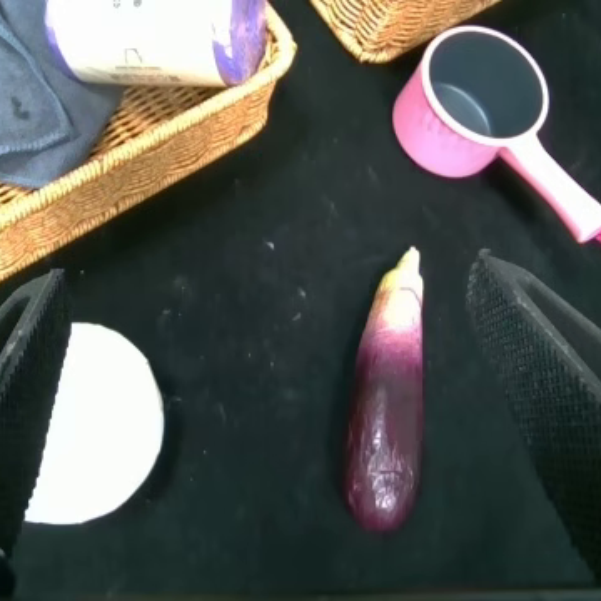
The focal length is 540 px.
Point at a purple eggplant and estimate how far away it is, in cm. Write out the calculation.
Position in the image: (389, 401)
Endpoints: (379, 531), (394, 268)
Apparent size = √((394 − 379)² + (531 − 268)²) = 263 px
Real size ≈ 15.0 cm
Depth = focal length × real size ÷ apparent size = 540 × 15.0 ÷ 263 = 30.8 cm
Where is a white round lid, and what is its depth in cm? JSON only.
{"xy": [102, 424], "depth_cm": 27.9}
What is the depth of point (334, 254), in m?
0.35
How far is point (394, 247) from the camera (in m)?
0.35
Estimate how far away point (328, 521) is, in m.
0.30
